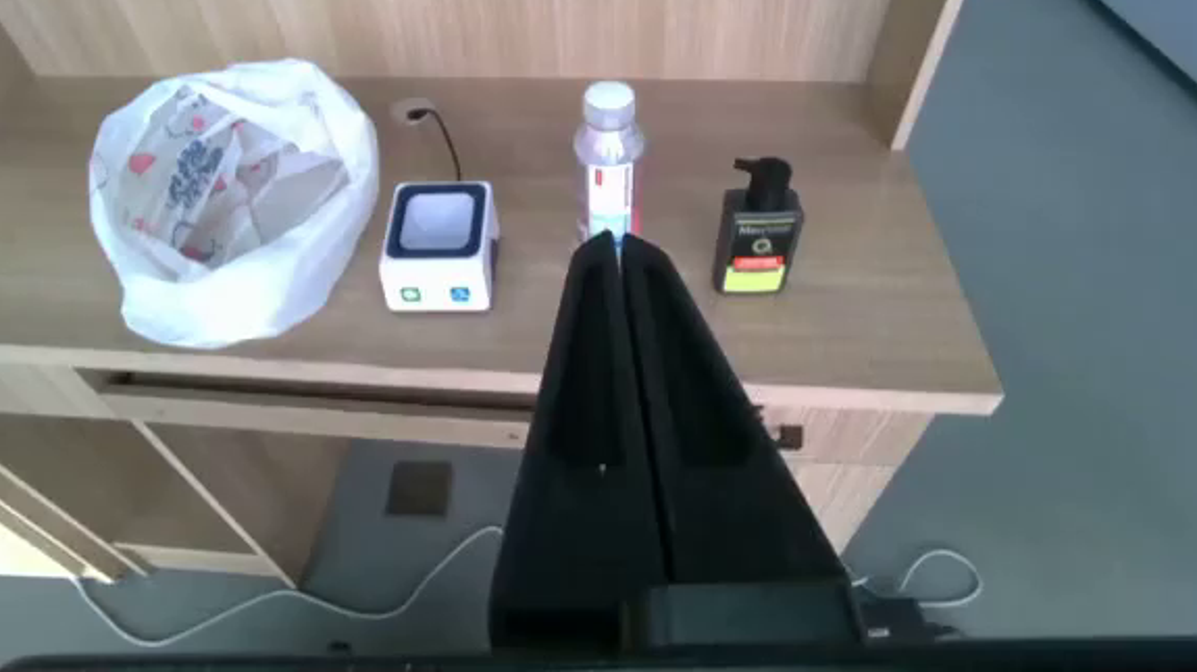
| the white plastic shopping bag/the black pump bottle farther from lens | The white plastic shopping bag. |
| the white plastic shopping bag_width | 0.25m. |
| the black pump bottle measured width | 0.07m. |
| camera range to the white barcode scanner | 0.61m. |
